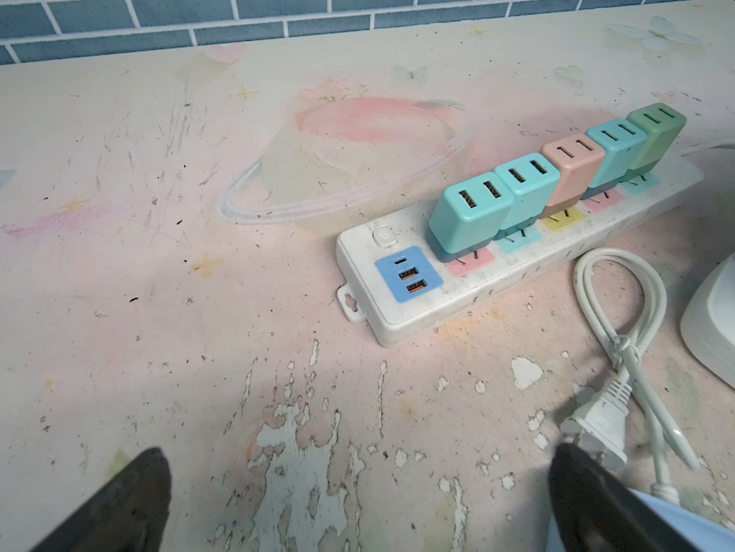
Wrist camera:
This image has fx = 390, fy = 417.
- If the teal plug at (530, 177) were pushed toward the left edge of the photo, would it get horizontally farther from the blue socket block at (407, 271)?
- no
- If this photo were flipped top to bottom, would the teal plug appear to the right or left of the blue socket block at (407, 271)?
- right
